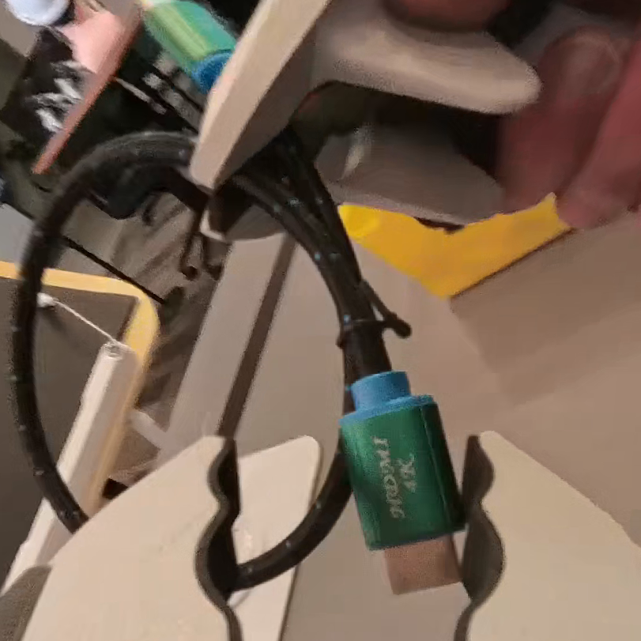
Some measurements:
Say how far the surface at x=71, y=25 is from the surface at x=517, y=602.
267.1 centimeters
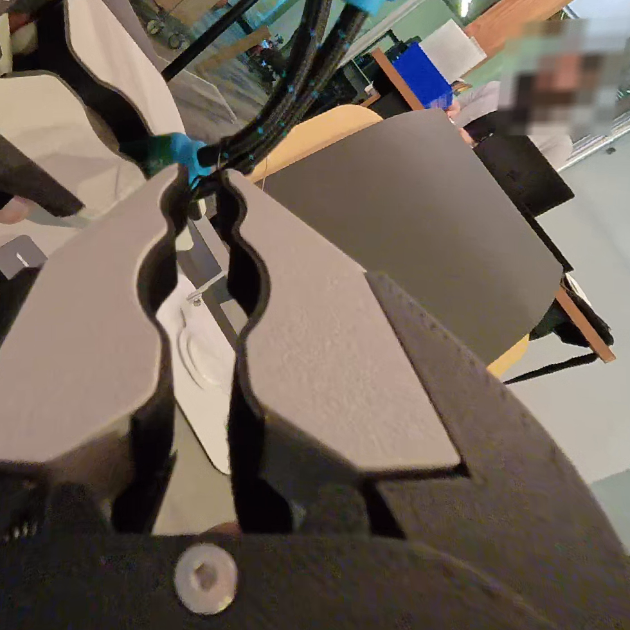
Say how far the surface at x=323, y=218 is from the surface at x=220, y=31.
167.1 centimeters
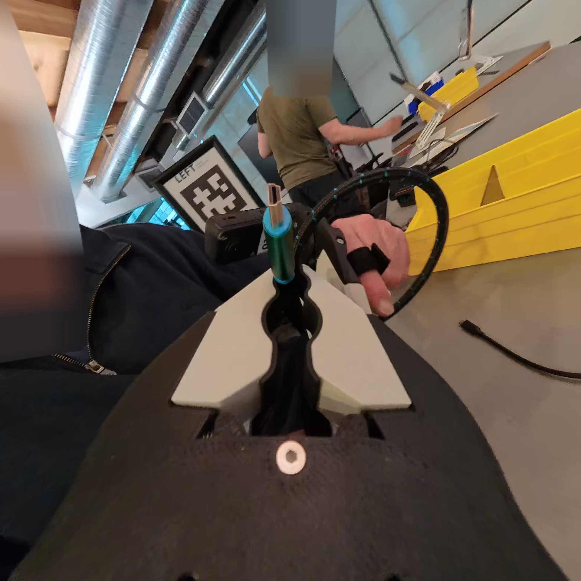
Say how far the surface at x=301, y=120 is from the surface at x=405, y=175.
148.0 centimeters
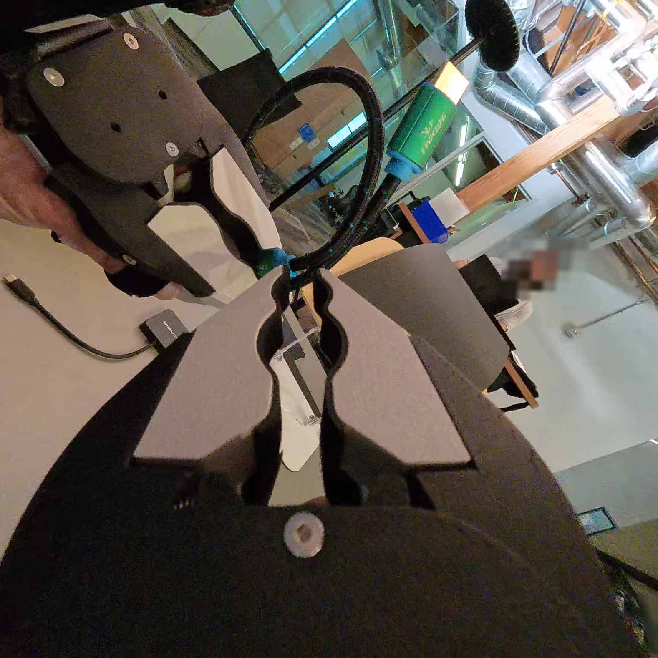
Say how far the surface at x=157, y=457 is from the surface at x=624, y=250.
491.7 centimeters
